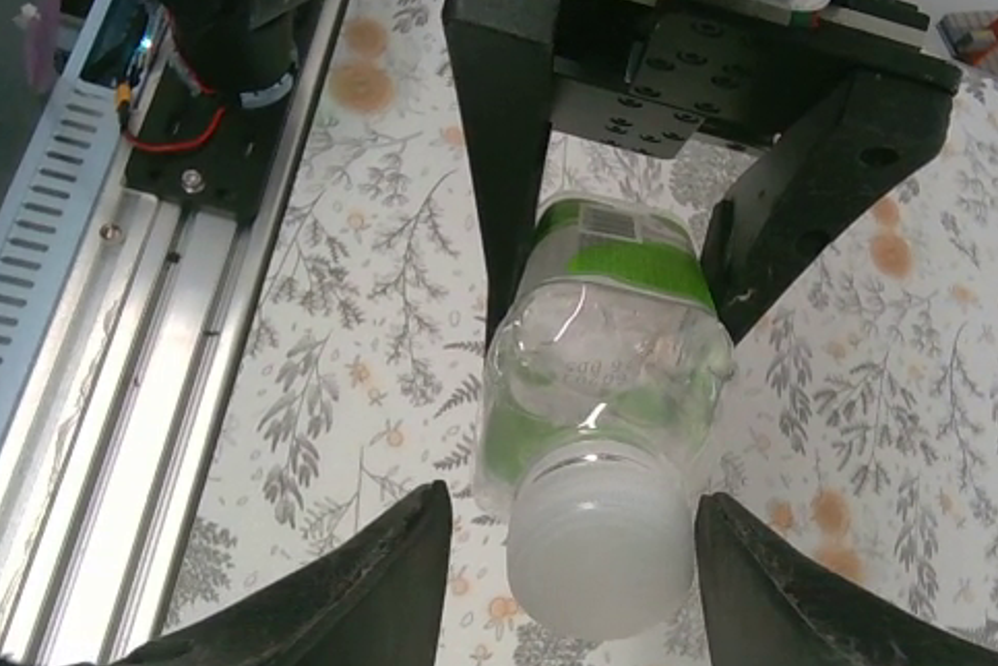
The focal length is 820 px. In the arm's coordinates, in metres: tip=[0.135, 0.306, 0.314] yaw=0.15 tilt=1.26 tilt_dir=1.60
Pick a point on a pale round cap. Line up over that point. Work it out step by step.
Pale round cap: pixel (602, 547)
Spot straight below the gripper: (571, 508)
Offset right in the image ≈ 0.003 m
Offset up in the image ≈ -0.009 m
Image right, in the arm's axes = (cos(yaw), sin(yaw)) = (cos(0.15), sin(0.15)) = (0.989, 0.149)
Image up, in the arm's axes = (-sin(yaw), cos(yaw)) = (-0.149, 0.989)
Move = offset right * image right + offset up * image up = 0.003 * (0.989, 0.149) + (-0.009) * (-0.149, 0.989) = (0.004, -0.008) m
Target = tip + move = (0.135, 0.306) + (0.004, -0.008) = (0.139, 0.298) m
Distance to move = sqrt(0.004^2 + (-0.008)^2) = 0.009 m
Already lined up (within 0.02 m)? 0.009 < 0.02, so yes
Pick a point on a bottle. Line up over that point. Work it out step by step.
Bottle: pixel (610, 350)
Spot straight below the gripper: (571, 508)
Offset right in the image ≈ 0.010 m
Offset up in the image ≈ 0.036 m
Image right, in the arm's axes = (cos(yaw), sin(yaw)) = (cos(0.15), sin(0.15)) = (0.989, 0.149)
Image up, in the arm's axes = (-sin(yaw), cos(yaw)) = (-0.149, 0.989)
Move = offset right * image right + offset up * image up = 0.010 * (0.989, 0.149) + 0.036 * (-0.149, 0.989) = (0.005, 0.037) m
Target = tip + move = (0.135, 0.306) + (0.005, 0.037) = (0.140, 0.343) m
Distance to move = sqrt(0.005^2 + 0.037^2) = 0.037 m
Already lined up (within 0.02 m)? 0.037 >= 0.02, so no
